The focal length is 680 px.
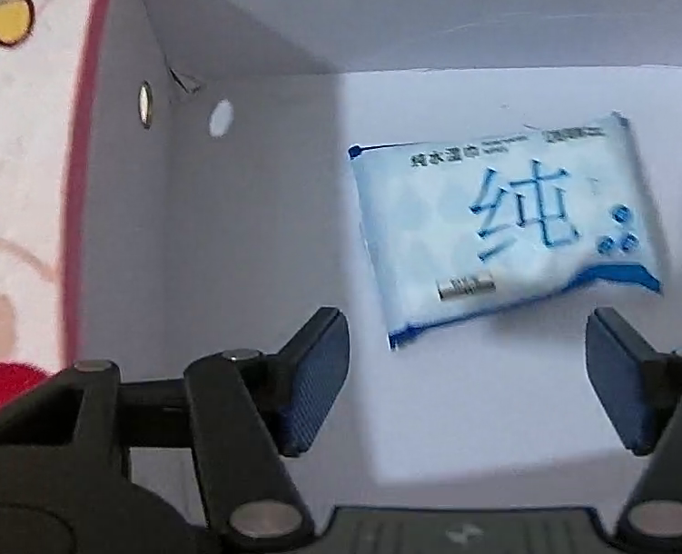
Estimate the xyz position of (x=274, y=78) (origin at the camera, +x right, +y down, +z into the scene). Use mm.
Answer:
(-32, -89, 300)

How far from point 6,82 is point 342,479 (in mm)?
238

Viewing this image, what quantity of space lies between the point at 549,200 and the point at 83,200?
178 mm

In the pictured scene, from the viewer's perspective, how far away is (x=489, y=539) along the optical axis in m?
0.061

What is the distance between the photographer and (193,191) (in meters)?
0.288

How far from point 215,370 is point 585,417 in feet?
0.700

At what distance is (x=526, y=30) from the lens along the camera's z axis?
0.268 metres

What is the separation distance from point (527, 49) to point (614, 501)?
0.674 feet

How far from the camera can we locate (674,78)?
0.998ft

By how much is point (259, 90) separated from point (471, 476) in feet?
0.626

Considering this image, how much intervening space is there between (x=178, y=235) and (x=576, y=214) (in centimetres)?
16.5

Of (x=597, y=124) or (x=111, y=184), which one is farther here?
(x=597, y=124)

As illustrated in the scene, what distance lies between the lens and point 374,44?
0.276m

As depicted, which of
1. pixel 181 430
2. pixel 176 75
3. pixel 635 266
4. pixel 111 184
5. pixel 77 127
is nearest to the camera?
pixel 181 430

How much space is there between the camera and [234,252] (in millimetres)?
284

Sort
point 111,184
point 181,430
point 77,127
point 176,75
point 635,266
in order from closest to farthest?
point 181,430, point 77,127, point 111,184, point 635,266, point 176,75

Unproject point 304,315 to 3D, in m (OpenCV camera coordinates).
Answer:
(-0.015, 0.016, 0.279)

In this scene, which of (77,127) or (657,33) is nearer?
(77,127)

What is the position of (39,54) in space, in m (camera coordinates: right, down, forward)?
(-0.152, -0.101, 0.298)

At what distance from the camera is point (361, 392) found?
27.3cm

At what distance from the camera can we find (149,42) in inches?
9.75

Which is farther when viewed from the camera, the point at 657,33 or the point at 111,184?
the point at 657,33

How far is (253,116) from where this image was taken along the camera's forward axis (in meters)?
0.297
